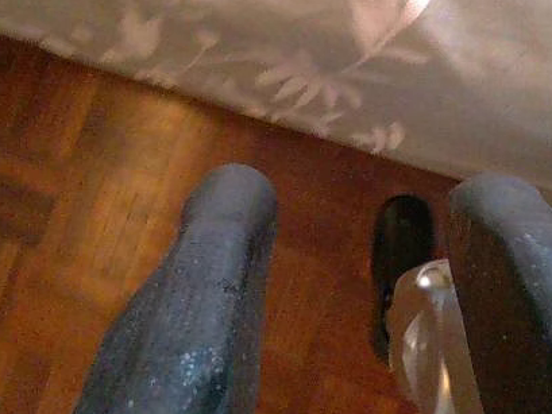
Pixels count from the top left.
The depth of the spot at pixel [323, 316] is 68 cm.
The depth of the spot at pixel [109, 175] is 70 cm.
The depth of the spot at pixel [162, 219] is 69 cm.
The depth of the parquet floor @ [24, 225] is 72 cm.
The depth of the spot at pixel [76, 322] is 73 cm.
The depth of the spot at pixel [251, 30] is 29 cm.
